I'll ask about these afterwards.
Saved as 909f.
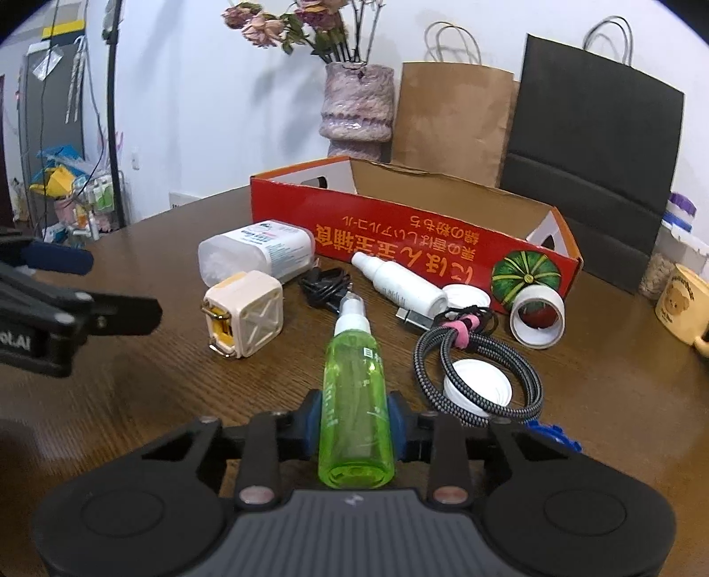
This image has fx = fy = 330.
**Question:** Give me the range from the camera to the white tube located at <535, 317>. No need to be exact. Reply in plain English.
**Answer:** 25 cm or so.

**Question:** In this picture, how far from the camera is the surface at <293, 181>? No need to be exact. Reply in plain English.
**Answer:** Depth: 38 cm.

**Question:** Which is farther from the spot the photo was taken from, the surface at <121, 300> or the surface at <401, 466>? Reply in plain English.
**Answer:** It would be the surface at <401, 466>.

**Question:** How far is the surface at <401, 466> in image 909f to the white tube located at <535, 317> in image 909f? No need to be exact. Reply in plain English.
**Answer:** Roughly 18 cm.

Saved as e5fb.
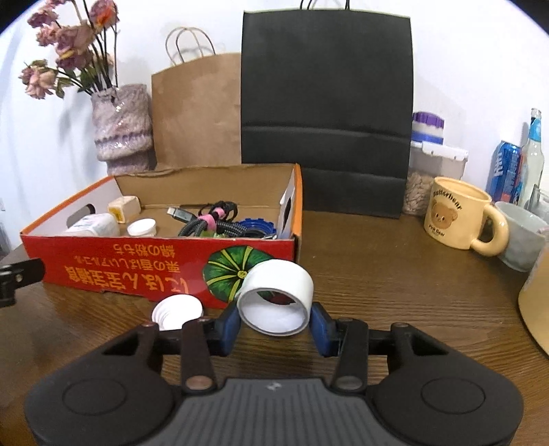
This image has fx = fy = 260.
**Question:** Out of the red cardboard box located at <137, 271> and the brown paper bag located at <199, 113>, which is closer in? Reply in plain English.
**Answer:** The red cardboard box is closest.

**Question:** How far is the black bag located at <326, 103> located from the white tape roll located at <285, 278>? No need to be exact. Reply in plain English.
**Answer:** approx 29 cm

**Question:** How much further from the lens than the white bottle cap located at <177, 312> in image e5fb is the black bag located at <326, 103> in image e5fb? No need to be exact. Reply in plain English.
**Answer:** 13 cm farther.

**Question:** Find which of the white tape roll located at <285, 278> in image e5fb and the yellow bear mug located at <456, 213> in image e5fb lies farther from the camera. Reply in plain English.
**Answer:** The yellow bear mug is more distant.

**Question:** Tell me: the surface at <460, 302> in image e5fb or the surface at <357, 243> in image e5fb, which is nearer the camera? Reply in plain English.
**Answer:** I'd say the surface at <460, 302> in image e5fb.

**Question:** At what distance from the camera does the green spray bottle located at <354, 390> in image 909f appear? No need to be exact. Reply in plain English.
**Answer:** Around 13 cm.

